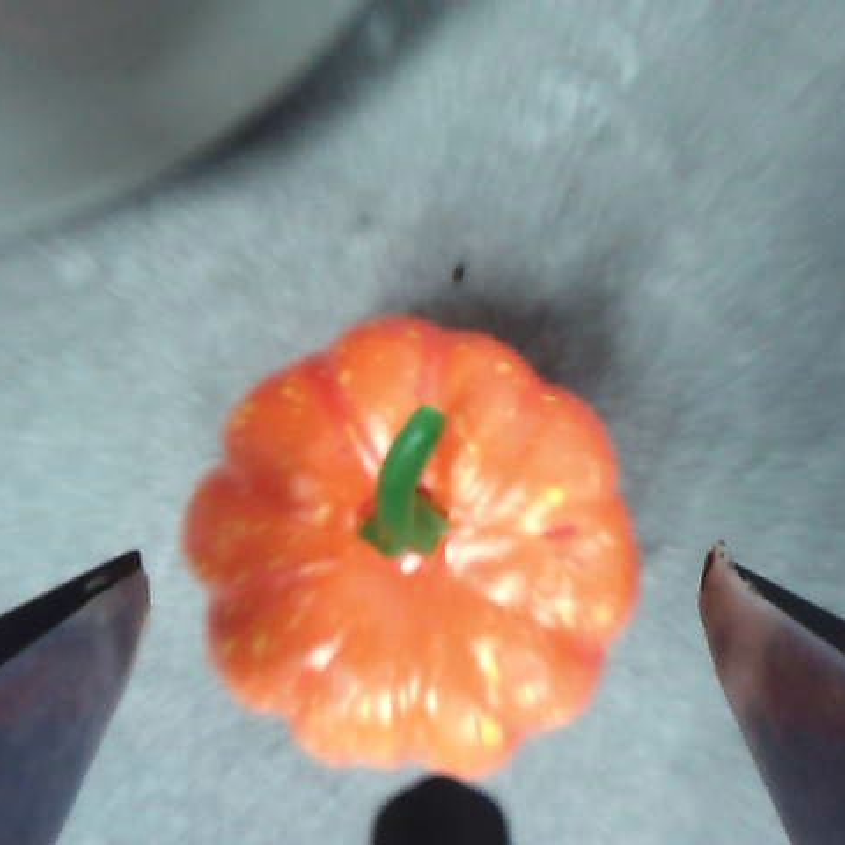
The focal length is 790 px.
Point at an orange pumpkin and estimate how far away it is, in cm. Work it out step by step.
Pixel: (411, 546)
Edges: (315, 755), (510, 349)
Size in pixels = √((510 − 315)² + (755 − 349)²) = 450 px
True size ≈ 7.4 cm
Distance from the camera = focal length × true size ÷ size in pixels = 790 × 7.4 ÷ 450 = 13.0 cm
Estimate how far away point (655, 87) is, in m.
0.178
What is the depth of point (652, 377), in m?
0.179
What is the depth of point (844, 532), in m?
0.178
